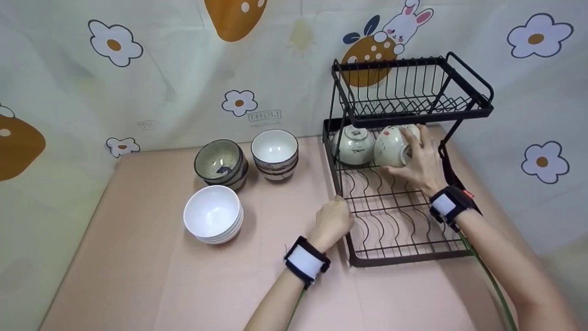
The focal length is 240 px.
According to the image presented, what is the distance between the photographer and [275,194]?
62.9 cm

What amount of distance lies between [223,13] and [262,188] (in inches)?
15.62

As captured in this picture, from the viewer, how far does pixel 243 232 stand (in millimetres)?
562

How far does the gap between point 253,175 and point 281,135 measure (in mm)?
139

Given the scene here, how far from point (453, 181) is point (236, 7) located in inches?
22.79

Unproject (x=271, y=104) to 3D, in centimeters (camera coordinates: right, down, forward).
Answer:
(-7.0, -15.5, 63.5)

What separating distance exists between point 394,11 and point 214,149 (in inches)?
19.87

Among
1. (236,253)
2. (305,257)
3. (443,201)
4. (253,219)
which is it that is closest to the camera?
(305,257)

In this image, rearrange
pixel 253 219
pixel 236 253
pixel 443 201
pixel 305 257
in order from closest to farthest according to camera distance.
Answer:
pixel 305 257, pixel 443 201, pixel 236 253, pixel 253 219

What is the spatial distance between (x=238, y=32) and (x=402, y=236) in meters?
0.54

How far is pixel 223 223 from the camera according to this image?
0.49 meters

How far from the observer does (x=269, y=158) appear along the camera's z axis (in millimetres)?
604

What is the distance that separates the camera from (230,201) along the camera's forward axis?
19.66 inches

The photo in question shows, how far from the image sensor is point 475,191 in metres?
0.61

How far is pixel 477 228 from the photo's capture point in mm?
416

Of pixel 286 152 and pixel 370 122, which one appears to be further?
pixel 286 152

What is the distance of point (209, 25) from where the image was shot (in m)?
0.45

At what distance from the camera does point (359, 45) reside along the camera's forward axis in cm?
52.6

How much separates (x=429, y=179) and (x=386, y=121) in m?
0.16

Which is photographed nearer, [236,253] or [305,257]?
[305,257]

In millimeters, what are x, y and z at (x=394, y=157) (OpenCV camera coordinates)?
(215, -14, 536)

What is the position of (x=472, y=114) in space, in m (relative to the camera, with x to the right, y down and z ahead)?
(0.320, -0.090, 0.438)
